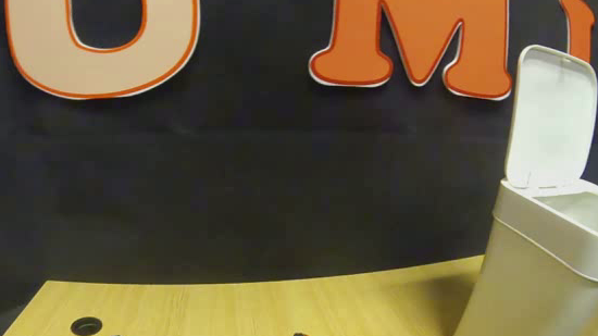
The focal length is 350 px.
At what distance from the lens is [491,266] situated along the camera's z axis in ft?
1.20

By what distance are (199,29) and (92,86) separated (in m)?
0.16

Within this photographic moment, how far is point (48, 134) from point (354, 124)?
1.408ft

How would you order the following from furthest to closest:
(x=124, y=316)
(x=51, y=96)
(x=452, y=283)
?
(x=452, y=283), (x=124, y=316), (x=51, y=96)

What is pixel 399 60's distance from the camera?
0.46 m

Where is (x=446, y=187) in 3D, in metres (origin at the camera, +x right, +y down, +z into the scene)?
(0.264, 0.033, 0.581)

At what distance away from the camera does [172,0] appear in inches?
13.96

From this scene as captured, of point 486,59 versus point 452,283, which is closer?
point 486,59

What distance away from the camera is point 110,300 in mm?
481

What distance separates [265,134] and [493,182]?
1.389 ft

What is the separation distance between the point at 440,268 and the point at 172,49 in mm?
650

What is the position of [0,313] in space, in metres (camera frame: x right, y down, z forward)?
(-0.523, 0.300, 0.403)

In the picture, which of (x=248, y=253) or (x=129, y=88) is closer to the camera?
(x=129, y=88)

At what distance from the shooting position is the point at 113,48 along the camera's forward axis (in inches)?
14.19

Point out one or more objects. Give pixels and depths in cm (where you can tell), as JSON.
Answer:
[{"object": "garbage bin", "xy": [544, 286]}, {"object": "desktop", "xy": [208, 328], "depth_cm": 45.3}]

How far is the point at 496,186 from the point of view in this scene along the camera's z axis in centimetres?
57.2

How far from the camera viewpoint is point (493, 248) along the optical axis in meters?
0.37

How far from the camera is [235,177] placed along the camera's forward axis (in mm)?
480
